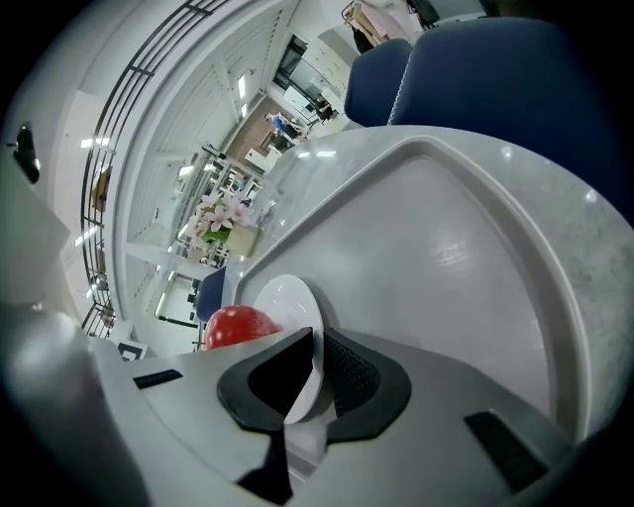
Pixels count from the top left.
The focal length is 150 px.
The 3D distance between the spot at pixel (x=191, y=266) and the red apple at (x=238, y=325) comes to 307.2 centimeters.
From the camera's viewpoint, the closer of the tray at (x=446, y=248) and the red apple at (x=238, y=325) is the tray.
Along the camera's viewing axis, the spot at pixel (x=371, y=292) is 10.7 centimeters out.
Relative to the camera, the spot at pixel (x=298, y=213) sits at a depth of 27.5 centimeters.
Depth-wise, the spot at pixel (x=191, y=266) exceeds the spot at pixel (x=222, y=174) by 41.1 centimeters.
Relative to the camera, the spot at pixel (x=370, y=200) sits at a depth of 13.4 centimeters.
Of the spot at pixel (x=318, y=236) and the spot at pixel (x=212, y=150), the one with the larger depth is the spot at pixel (x=212, y=150).
